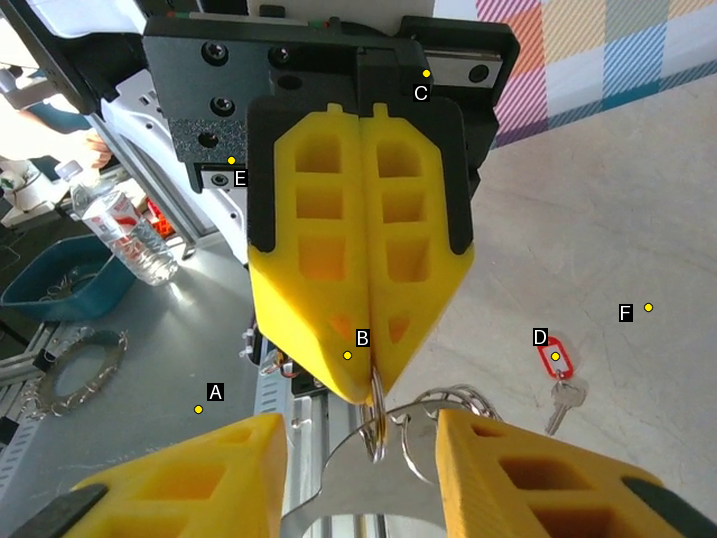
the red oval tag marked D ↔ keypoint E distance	374 mm.
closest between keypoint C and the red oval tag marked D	Keypoint C.
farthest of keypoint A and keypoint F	Keypoint A.
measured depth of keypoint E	140 mm.
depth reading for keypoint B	90 mm.
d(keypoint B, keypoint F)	432 mm.
